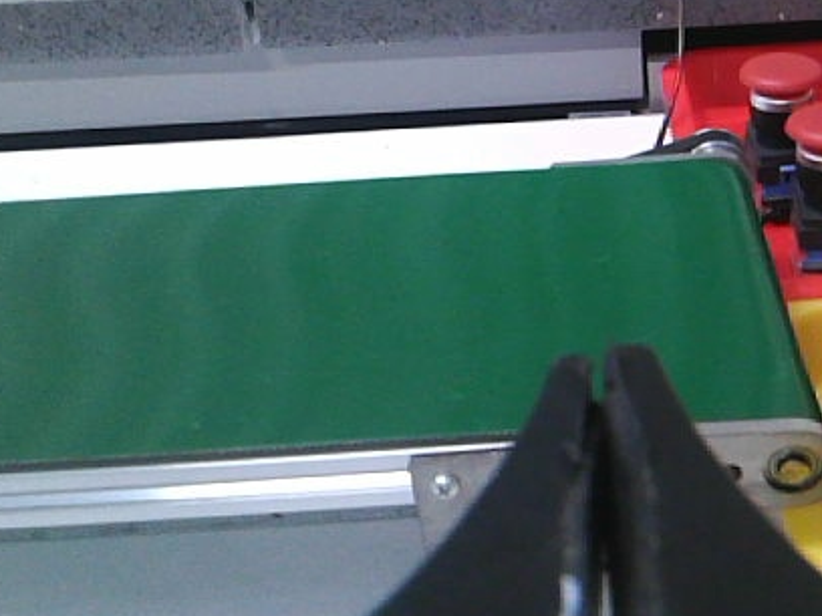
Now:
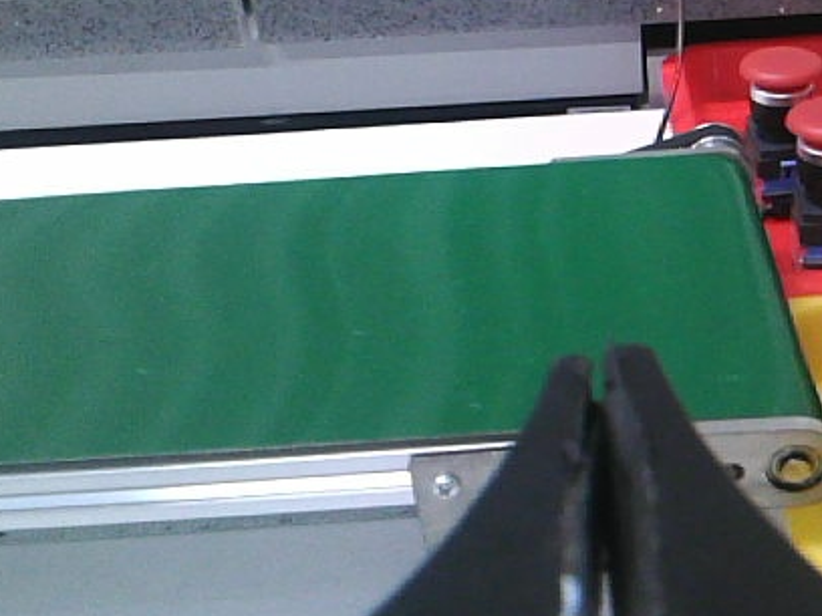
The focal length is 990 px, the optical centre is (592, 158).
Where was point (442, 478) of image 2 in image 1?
[441, 478]
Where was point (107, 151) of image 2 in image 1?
[108, 155]
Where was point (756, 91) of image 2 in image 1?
[756, 97]
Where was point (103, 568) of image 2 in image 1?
[102, 569]
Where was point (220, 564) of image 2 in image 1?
[219, 565]
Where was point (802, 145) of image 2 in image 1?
[802, 151]
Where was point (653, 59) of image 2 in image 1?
[654, 64]
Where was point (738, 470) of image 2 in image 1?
[736, 470]
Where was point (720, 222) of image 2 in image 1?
[719, 225]
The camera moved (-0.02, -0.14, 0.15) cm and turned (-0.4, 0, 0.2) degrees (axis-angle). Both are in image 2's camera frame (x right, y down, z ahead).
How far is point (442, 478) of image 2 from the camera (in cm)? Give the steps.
Same point in image 1: (441, 478)
Lens distortion: small
Without the rotation = (441, 478) rotated by (0.4, 0, -0.2) degrees = (442, 471)
Parallax in y = 471 - 478 = -7 px, too small to triangulate
Estimated depth ≈ 26.1 cm
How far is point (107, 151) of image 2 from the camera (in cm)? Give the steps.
Same point in image 1: (108, 155)
Lens distortion: small
Without the rotation = (108, 155) rotated by (0.4, 0, -0.2) degrees = (108, 150)
Parallax in x = 108 - 107 = 1 px, too small to triangulate
Estimated depth ≈ 59.5 cm
